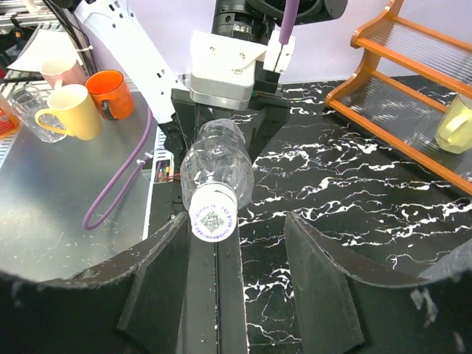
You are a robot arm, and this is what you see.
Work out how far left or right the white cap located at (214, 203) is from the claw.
13 mm to the left
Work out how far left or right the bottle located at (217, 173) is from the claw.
13 mm to the left
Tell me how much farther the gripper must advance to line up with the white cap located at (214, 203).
22 mm
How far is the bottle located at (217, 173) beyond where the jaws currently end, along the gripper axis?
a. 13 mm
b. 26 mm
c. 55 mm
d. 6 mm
c
